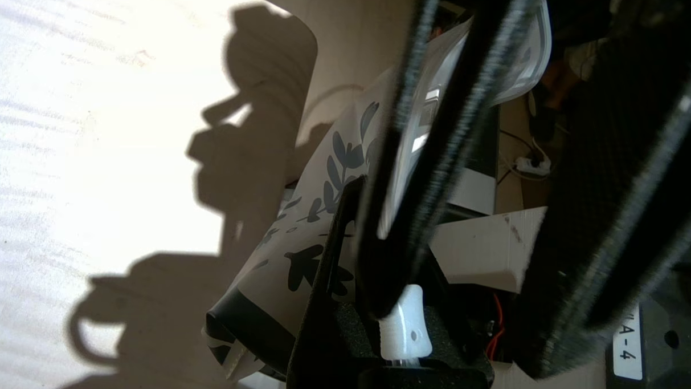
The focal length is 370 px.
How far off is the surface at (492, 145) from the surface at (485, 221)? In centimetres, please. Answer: Estimated: 26.9 centimeters.
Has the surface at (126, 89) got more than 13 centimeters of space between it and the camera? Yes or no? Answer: yes
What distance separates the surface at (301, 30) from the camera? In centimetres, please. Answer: The depth is 29.8 centimeters.
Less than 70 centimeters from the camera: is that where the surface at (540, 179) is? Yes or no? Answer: no
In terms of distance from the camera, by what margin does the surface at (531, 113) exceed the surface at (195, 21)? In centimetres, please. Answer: Roughly 140.9 centimeters.
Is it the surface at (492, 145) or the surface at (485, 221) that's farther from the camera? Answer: It would be the surface at (492, 145).
